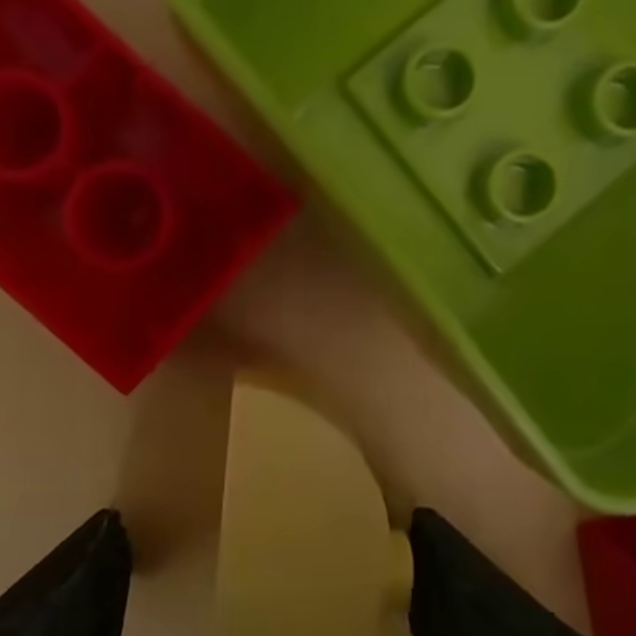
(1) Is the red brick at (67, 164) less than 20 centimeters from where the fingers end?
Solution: yep
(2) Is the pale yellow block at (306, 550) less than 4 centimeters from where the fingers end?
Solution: yep
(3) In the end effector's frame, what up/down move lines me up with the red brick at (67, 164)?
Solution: 5.9 centimeters up
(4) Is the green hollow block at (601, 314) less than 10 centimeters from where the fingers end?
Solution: yep
